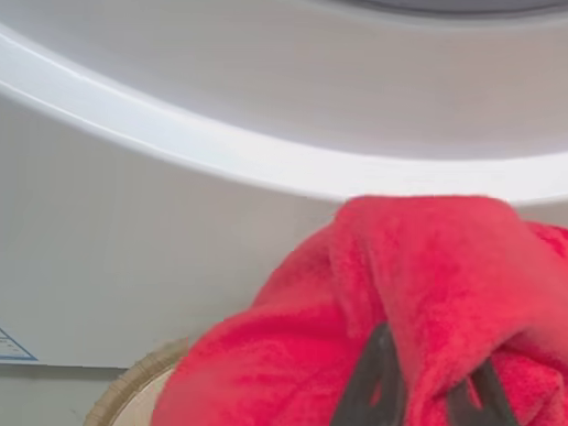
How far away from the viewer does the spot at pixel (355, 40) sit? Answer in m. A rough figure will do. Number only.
0.20

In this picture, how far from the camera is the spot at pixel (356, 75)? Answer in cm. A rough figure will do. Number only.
21

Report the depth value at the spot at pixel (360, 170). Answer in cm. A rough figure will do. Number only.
23

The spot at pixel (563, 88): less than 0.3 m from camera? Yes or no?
yes

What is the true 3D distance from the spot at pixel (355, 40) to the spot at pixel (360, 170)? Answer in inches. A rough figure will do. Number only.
2

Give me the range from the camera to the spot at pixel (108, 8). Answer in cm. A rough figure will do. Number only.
21

